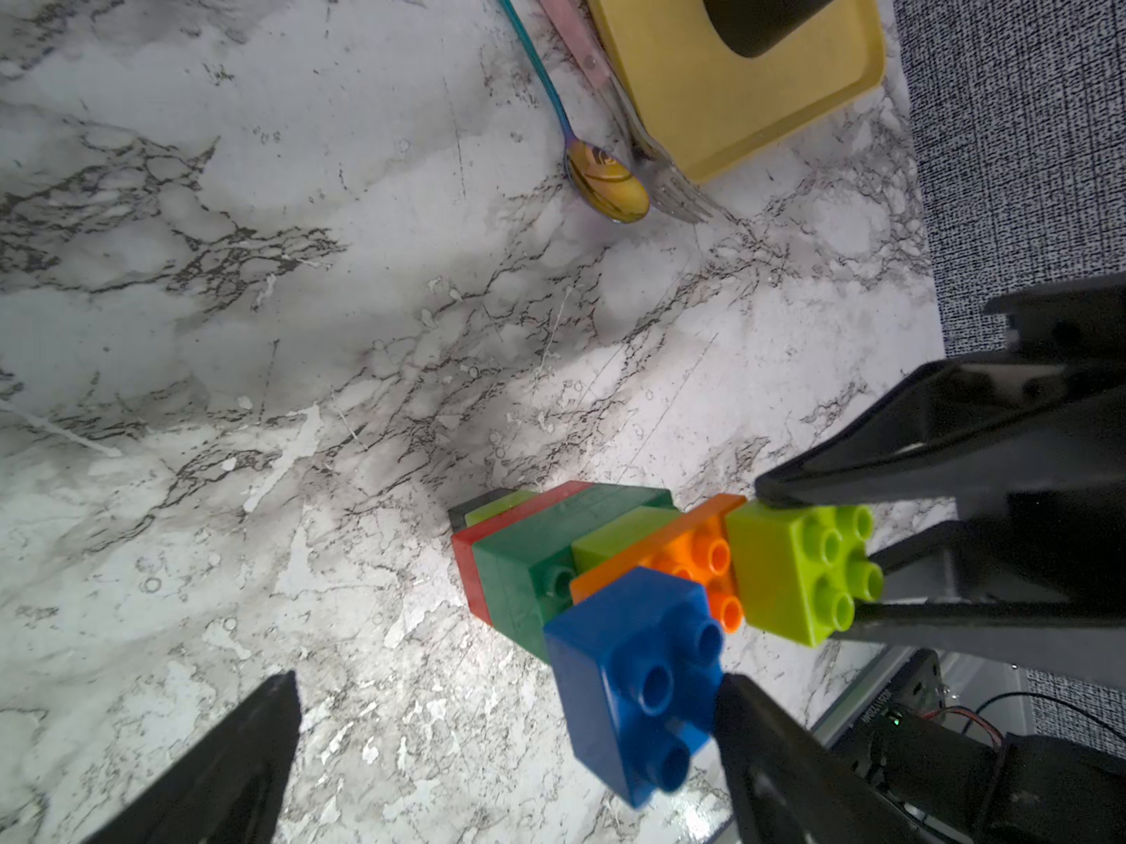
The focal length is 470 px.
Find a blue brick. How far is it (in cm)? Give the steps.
Position in the image: (635, 646)
Edges: (563, 707), (720, 666)
Size in pixels = sqrt((720 - 563)**2 + (707 - 666)**2) = 162 px
True size ~ 3.0 cm
Distance from the camera = focal length * true size / size in pixels = 470 * 3.0 / 162 = 8.7 cm
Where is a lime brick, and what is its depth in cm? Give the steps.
Position in the image: (799, 552)
Edges: (797, 509), (819, 642)
Size in pixels = sqrt((819 - 797)**2 + (642 - 509)**2) = 135 px
True size ~ 3.1 cm
Distance from the camera = focal length * true size / size in pixels = 470 * 3.1 / 135 = 10.8 cm
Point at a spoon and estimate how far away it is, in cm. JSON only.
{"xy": [606, 183], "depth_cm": 24.8}
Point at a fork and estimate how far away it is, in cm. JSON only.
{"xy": [677, 197], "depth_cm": 28.2}
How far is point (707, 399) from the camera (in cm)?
30.5
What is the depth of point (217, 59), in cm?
17.9
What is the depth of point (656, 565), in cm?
11.5
